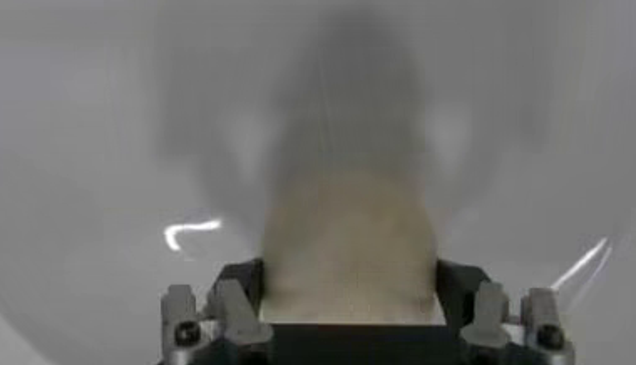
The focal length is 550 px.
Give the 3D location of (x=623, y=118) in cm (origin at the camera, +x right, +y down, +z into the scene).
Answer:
(14.3, -3.0, 25.2)

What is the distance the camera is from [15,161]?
237mm

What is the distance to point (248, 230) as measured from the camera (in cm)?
25.4

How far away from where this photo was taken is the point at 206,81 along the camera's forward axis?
0.797ft

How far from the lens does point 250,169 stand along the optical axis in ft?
0.820

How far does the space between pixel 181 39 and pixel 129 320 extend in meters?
0.129

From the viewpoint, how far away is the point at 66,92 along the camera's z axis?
238 millimetres

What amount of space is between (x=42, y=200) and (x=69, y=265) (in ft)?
0.103

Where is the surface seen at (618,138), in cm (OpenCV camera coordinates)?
(14.1, -2.1, 25.3)

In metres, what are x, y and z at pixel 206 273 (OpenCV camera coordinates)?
(-0.051, 0.042, 0.256)

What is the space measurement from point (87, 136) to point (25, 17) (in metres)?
0.056

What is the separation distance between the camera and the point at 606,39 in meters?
0.245

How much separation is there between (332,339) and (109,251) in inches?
5.20

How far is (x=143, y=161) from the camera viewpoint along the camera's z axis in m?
0.247

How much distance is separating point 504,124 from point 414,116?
0.141 ft

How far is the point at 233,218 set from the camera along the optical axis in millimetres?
254

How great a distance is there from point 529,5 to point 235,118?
14.3 centimetres

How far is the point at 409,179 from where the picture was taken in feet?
0.836
